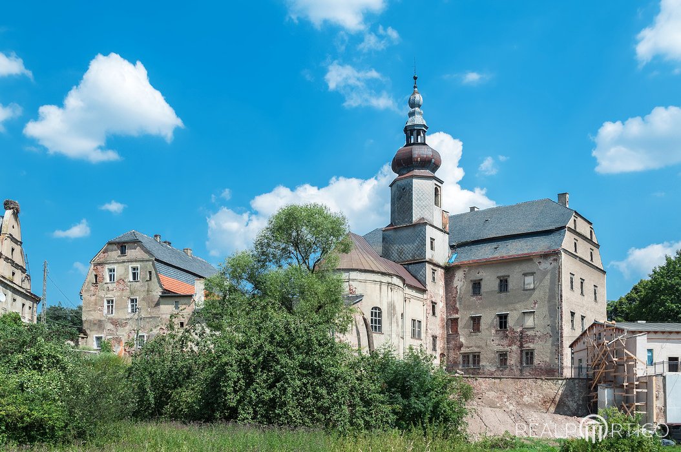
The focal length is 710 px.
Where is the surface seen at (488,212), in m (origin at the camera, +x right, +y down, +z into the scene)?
(10.78, -1.01, 51.50)

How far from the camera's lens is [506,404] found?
36250 millimetres

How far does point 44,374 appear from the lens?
19641 millimetres

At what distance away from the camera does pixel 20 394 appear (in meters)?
17.9

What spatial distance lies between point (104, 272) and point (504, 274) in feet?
86.1

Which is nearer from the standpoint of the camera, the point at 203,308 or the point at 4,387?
the point at 4,387

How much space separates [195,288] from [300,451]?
95.5 ft

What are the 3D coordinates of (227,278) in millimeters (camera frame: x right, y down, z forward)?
(-5496, 2552, 34344)

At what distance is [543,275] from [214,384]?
86.3 ft

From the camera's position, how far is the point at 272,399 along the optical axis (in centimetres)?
2314

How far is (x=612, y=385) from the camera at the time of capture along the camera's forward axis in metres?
35.4

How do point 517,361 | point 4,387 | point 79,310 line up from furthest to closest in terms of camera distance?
point 79,310, point 517,361, point 4,387

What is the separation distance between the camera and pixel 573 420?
34.3m

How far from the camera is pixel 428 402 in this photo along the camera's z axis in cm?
2536

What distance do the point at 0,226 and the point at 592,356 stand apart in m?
33.7

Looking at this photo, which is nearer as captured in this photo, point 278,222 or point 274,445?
point 274,445

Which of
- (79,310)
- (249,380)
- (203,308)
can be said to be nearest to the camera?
(249,380)

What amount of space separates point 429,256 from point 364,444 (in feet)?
93.4

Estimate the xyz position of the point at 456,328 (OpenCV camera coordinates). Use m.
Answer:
(7.74, 6.88, 47.31)

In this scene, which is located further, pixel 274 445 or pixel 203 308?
pixel 203 308

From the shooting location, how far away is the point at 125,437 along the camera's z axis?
60.6 feet

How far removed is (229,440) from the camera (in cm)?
1788

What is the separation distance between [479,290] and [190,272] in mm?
20087
